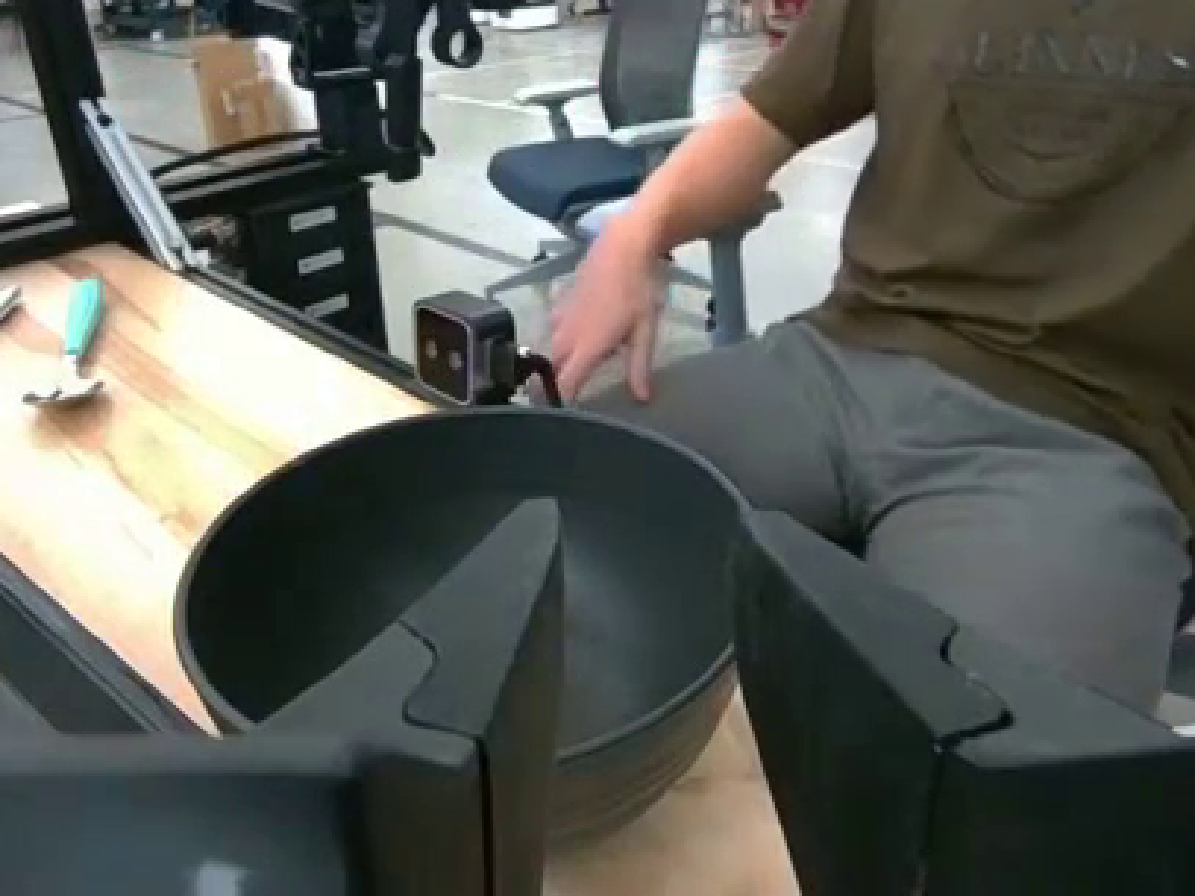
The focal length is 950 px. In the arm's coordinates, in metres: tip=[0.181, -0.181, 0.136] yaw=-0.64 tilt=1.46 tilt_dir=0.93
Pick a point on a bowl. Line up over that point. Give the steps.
Bowl: at (318, 562)
Going straight down, the gripper lands: below the image
Error right in the image: about -0.088 m
Error up in the image: about 0.147 m
Image right, in the arm's axes = (cos(yaw), sin(yaw)) = (cos(-0.64), sin(-0.64)) = (0.802, -0.597)
Image up, in the arm's axes = (-sin(yaw), cos(yaw)) = (0.597, 0.802)
Move = error right * image right + error up * image up = -0.088 * (0.802, -0.597) + 0.147 * (0.597, 0.802) = (0.017, 0.170) m
Goal = tip + move = (0.181, -0.181) + (0.017, 0.170) = (0.198, -0.011) m
Length of the move = sqrt(0.017^2 + 0.170^2) = 0.171 m
Already lined up (within 0.02 m)? 0.171 >= 0.02, so no
